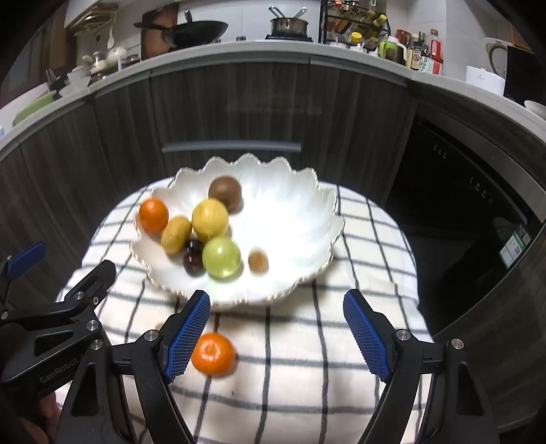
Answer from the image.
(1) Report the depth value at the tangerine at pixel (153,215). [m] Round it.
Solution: 0.24
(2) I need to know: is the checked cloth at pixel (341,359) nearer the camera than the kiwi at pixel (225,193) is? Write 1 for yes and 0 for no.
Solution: 1
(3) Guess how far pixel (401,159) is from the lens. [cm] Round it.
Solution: 68
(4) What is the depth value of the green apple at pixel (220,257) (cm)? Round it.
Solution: 24
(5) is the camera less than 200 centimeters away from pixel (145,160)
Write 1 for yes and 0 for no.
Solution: 1
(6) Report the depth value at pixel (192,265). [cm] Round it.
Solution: 25
